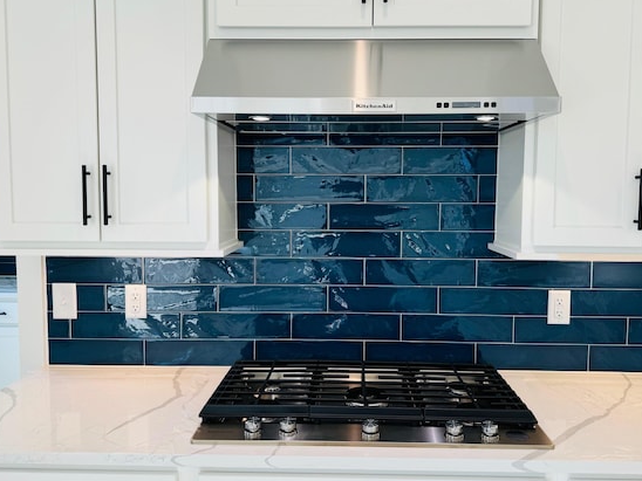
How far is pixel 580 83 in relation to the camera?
1.53 m

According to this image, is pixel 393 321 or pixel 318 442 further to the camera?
pixel 393 321

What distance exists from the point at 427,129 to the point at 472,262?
20.8 inches

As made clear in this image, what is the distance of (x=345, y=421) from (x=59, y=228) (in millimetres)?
1060

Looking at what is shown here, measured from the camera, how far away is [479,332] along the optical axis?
1959 millimetres

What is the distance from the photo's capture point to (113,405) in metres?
1.65

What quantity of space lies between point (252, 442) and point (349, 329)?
2.28 feet

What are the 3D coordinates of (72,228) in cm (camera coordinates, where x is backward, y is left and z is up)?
(-166, 78, 4)

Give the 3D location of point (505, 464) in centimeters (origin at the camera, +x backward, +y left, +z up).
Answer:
(-132, -47, -57)

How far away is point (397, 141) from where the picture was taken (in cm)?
192

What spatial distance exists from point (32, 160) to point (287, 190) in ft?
2.73

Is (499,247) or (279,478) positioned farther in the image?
(499,247)

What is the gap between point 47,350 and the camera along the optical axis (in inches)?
80.5

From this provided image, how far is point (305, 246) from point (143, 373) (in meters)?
0.76

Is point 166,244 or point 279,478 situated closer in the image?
point 279,478

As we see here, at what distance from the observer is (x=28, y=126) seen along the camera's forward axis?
5.37 feet

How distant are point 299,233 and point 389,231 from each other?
34 cm

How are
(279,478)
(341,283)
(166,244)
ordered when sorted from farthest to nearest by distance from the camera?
(341,283) > (166,244) > (279,478)

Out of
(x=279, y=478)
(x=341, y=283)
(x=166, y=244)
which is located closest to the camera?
(x=279, y=478)

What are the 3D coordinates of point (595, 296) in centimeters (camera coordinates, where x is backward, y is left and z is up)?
(-191, -103, -21)

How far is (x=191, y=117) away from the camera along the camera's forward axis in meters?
1.61

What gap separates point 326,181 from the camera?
1.95 metres

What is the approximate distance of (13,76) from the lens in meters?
1.62
